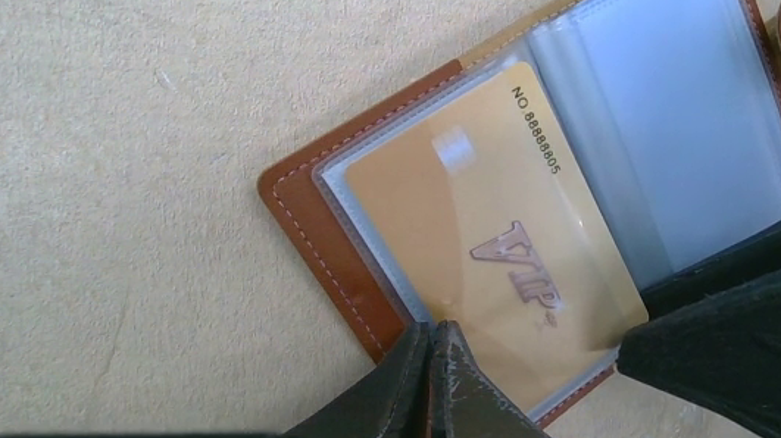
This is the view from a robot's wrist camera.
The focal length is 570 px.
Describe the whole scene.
An open brown card holder with visible stitching lies on a beige surface, with a gold-tan card in one of its clear plastic sleeves. Another clear sleeve is visible at the upper right. Dark gripper fingers reach in from the bottom and right edges.

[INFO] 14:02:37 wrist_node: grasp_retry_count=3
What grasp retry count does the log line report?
The log line reports a grasp retry count of 3.

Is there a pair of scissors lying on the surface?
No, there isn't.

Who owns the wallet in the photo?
Can't tell from the photo.

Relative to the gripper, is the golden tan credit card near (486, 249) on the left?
No

